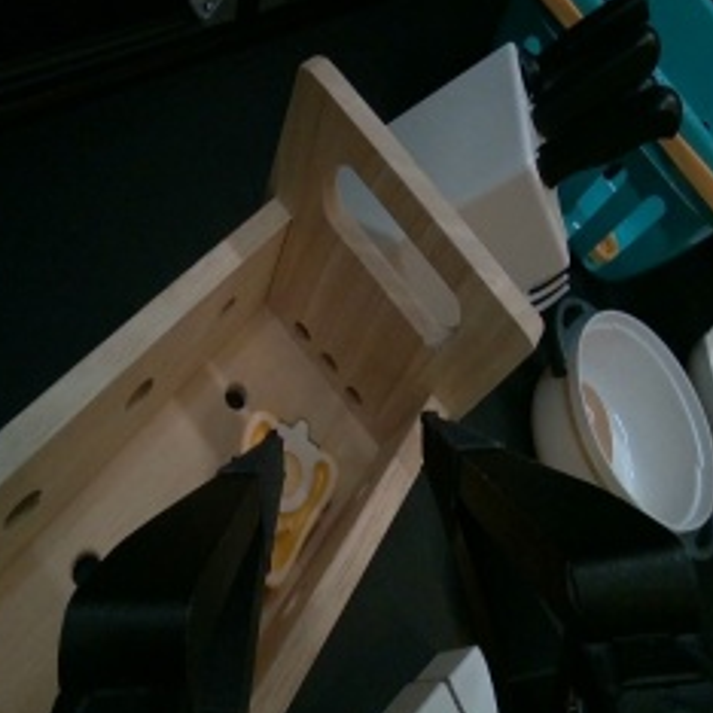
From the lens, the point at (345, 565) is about 0.175 m away.
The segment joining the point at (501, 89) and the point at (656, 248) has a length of 0.219 m.
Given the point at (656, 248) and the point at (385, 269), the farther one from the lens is the point at (656, 248).
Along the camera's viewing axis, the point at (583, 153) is 0.205 m out.
